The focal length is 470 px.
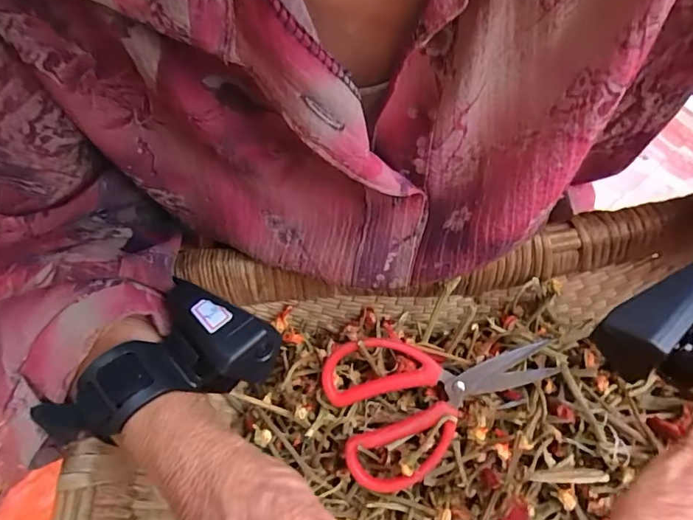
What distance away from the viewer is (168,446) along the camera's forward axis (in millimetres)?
193

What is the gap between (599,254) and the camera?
29.2 cm

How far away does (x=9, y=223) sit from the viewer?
228 millimetres

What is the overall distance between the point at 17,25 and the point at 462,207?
198mm

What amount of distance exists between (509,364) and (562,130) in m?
0.152

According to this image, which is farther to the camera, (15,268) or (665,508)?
(15,268)

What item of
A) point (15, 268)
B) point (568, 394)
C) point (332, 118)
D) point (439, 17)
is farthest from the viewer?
point (568, 394)

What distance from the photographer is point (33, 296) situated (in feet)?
0.771

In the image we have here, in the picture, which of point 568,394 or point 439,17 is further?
point 568,394

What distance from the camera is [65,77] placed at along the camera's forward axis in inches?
7.39

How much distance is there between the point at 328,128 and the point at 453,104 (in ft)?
0.173

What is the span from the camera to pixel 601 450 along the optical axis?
0.972ft

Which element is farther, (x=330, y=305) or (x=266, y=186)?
(x=330, y=305)

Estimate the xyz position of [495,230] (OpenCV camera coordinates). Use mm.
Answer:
(72, -14, 226)

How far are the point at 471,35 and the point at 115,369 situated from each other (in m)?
0.207

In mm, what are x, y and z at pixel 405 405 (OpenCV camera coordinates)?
(39, 95, 308)

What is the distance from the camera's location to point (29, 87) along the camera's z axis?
0.193m

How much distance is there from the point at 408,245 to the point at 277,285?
0.099 metres

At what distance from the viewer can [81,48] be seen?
0.186 metres

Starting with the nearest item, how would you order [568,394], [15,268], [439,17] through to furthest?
[439,17] < [15,268] < [568,394]

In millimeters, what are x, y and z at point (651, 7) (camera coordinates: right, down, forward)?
(99, -82, 152)

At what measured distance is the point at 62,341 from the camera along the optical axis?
8.86 inches

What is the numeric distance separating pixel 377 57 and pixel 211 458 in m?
0.175
